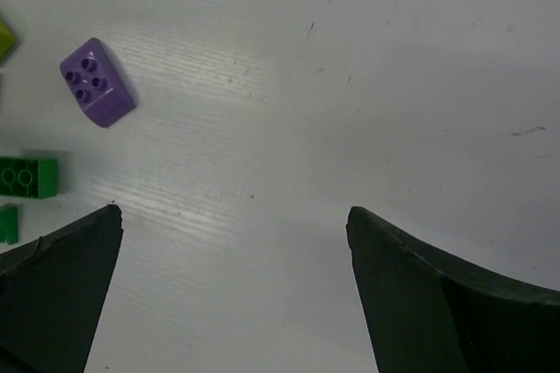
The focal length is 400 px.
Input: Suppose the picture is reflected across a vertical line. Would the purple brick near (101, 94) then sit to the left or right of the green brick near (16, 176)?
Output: left
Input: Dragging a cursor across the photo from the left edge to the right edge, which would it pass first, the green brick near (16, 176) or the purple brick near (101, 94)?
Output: the green brick
